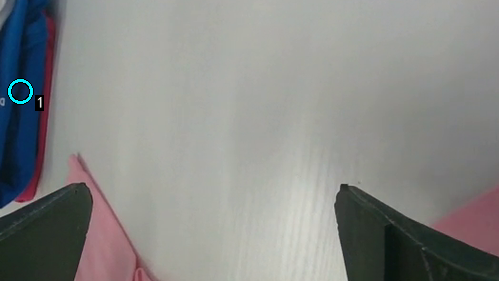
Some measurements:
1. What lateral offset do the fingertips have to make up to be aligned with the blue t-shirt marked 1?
It's 0.20 metres left.
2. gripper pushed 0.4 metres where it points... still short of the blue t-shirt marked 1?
No.
